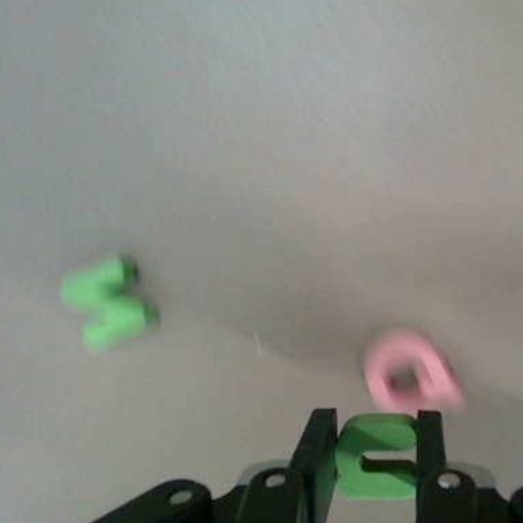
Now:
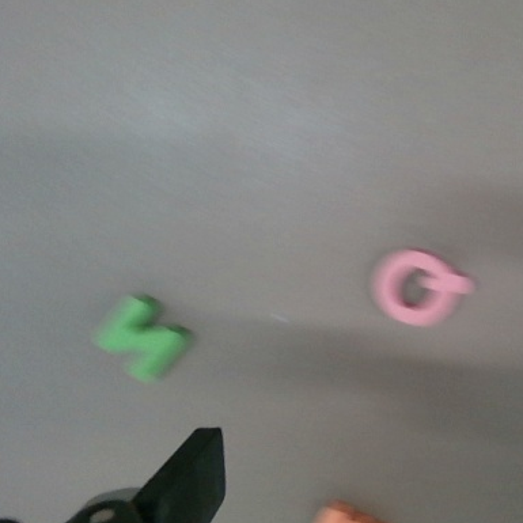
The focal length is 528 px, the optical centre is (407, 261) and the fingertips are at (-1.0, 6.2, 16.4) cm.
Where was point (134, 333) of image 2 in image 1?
[102, 296]
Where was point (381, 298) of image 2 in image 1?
[371, 371]
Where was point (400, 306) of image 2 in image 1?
[385, 386]
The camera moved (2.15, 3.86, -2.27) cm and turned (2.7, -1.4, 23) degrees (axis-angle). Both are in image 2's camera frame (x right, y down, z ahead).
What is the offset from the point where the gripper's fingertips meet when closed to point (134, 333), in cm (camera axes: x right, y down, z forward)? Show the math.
Same point in image 1: (102, 296)
Lens distortion: small
Corrected for the turn = (102, 296) rotated by (-2.7, 1.4, -23) degrees = (158, 434)
Shift in y = 434 - 333 = 101 px
Pixels from centre = 434 - 261 = 173 px
Depth = (focal length * move down - pixels from centre * move ahead) / shift = (528 * 3.86 - 173 * (-2.27)) / 101 = (2038.08 - (-392.71)) / 101 = 2430.79 / 101 = 24.1 cm
Right of the camera = (x - centre x) * depth / focal length = (134 - 407) * 24.1 / 528 = -12.5 cm
Down from the camera = (y - centre y) * depth / focal length = (333 - 261) * 24.1 / 528 = 3.3 cm
Offset = (right, down, depth) - fingertips = (-12.5, 3.3, 24.1) - (-1.0, 6.2, 16.4) = (-11.5, -2.9, 7.7) cm
Between the fingers? no
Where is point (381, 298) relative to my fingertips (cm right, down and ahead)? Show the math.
Same point in image 1: (371, 371)
Lens distortion: small
Corrected for the turn = (371, 371) rotated by (-2.7, 1.4, -23) degrees = (435, 399)
Shift in y = 399 - 298 = 101 px
Pixels from centre = 399 - 261 = 138 px
Depth = (focal length * move down - pixels from centre * move ahead) / shift = (528 * 3.86 - 138 * (-2.27)) / 101 = (2038.08 - (-313.26)) / 101 = 2351.34 / 101 = 23.3 cm
Right of the camera = (x - centre x) * depth / focal length = (381 - 407) * 23.3 / 528 = -1.1 cm
Down from the camera = (y - centre y) * depth / focal length = (298 - 261) * 23.3 / 528 = 1.6 cm
Offset = (right, down, depth) - fingertips = (-1.1, 1.6, 23.3) - (-1.0, 6.2, 16.4) = (-0.1, -4.6, 6.9) cm
Between the fingers? no
